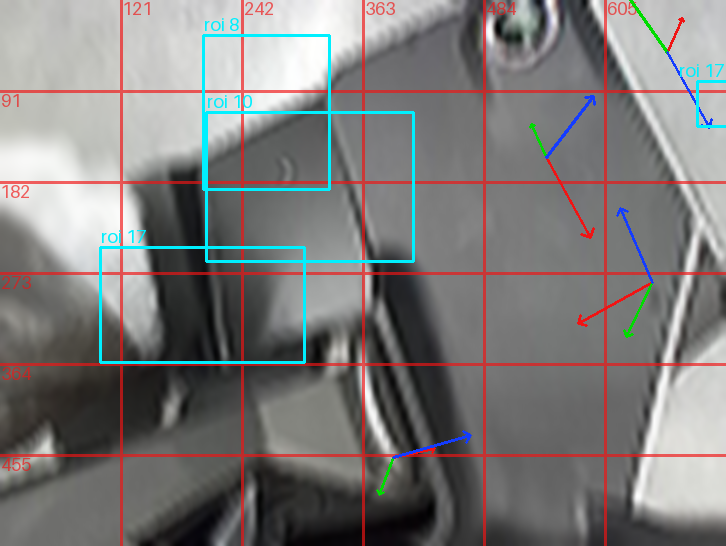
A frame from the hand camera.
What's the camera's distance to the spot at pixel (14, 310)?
Approximately 14.4 in.
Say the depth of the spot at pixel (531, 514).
Approximately 14.8 in.
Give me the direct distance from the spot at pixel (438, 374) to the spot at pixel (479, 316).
Approximately 2.1 in.
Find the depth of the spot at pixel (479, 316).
Approximately 15.6 in.
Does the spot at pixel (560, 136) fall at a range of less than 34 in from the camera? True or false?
True.
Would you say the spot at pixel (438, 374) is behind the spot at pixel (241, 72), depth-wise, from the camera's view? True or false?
False.
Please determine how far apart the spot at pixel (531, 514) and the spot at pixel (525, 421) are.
Approximately 2.6 in.
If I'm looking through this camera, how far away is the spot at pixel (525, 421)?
Approximately 14.9 in.
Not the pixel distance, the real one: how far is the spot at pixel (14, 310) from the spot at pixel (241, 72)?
Approximately 23.0 in.
